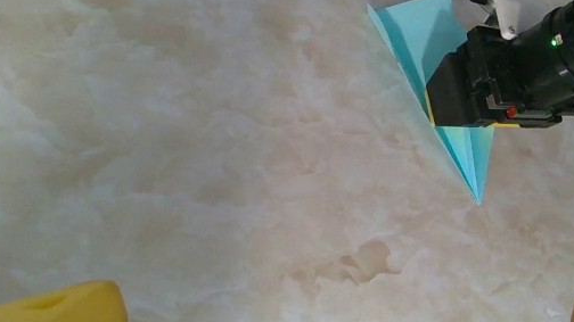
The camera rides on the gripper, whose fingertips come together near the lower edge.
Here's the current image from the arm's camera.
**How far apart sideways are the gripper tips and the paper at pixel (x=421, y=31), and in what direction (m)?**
0.068 m to the right, approximately.

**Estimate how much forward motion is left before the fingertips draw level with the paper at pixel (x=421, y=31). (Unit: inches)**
The paper at pixel (x=421, y=31): 13.6 in.

